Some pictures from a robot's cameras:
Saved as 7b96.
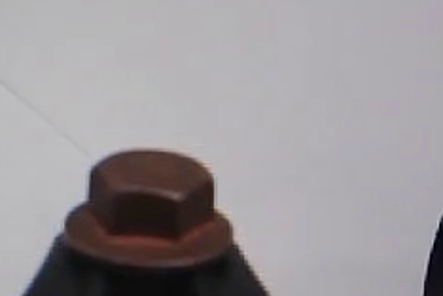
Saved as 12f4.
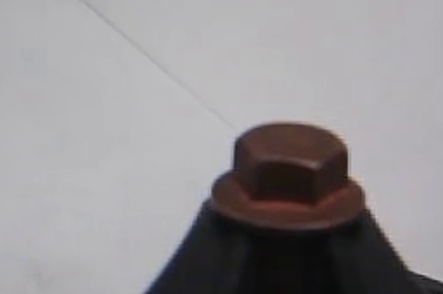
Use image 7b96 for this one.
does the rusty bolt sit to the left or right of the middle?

left

